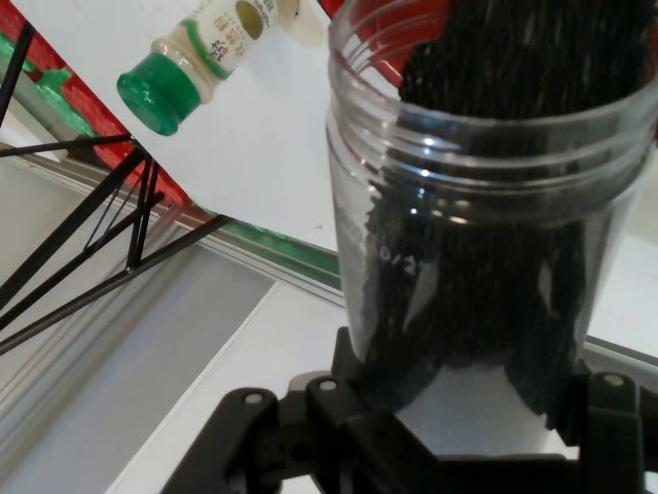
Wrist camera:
From the viewpoint of this photo, pixel x=100, y=362 is 104 centimetres away.
Pixel x=264, y=190 has a depth from the camera of 61 centimetres.
Relative to the camera, pixel x=62, y=349 is deeper than pixel x=609, y=298 by 65 centimetres.
